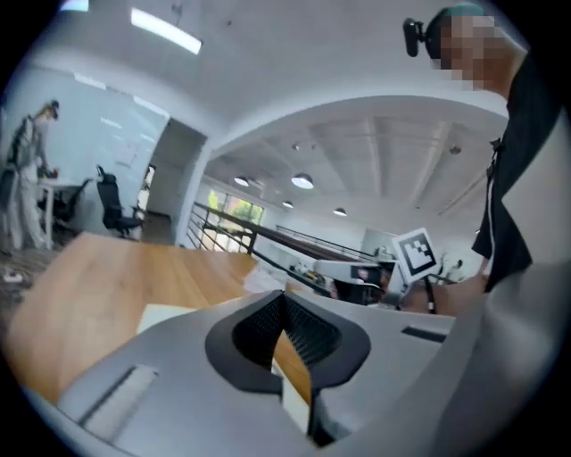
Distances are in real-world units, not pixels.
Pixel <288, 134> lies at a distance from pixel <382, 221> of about 17.1 feet.
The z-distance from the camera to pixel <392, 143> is 7.7 feet.
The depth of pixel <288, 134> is 10.7 feet.
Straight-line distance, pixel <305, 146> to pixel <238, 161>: 10.9 feet.
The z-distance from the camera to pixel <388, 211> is 16.4 feet.
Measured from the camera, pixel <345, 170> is 14.3 feet away.
